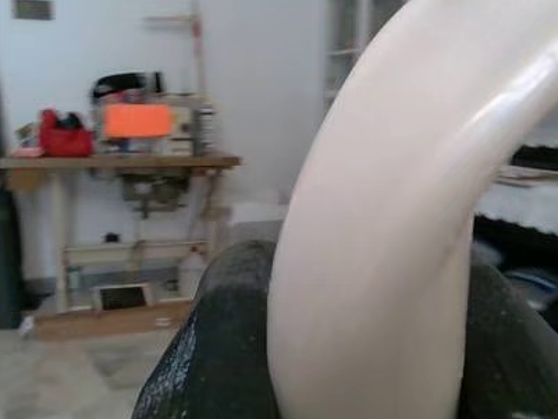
Is the gap between the camera and the spot at pixel column 338, row 415 smaller than 2.9 cm?
Nope.

Is the gap between the camera and the spot at pixel column 462, row 341 smaller than 9 cm?
Yep.

Is the gap between the camera and the spot at pixel column 419, row 358 smaller than 3.6 cm?
Nope.

Is the gap between the camera and the spot at pixel column 458, row 412 smaller than 10 cm?
Yep.

Is the gap between the camera and the spot at pixel column 284, row 251 smaller than 3 cm?
Nope.

Is the gap between the camera and the spot at pixel column 484, row 177 smaller than 10 cm?
Yep.

